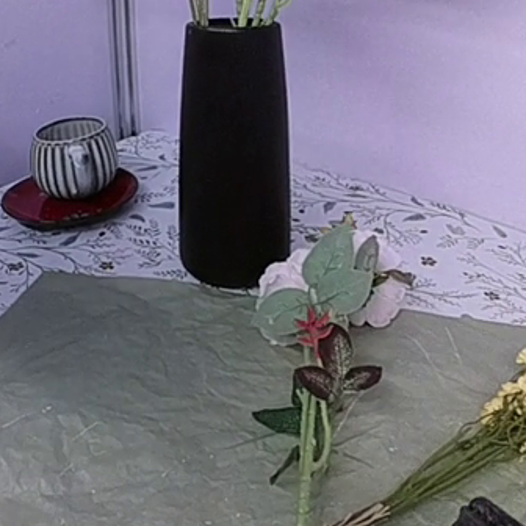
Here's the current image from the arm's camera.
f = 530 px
If the striped cup and the black vase are sorted by x with reverse=True, which ends up last, the black vase or the striped cup?

The striped cup.

If you push the red saucer located at (25, 204) toward the centre of the photo, on which side of it are you, right or left?

Left.

If you cut the photo vertically between the striped cup and the black vase, would the black vase be on the right-hand piece?

Yes.

